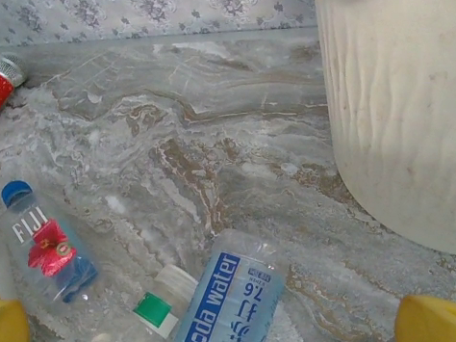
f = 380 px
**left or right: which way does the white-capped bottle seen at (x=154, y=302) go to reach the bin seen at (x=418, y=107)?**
right

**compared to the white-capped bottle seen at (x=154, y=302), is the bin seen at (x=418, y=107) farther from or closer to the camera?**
closer

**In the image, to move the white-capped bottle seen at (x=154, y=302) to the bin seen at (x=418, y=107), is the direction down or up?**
up

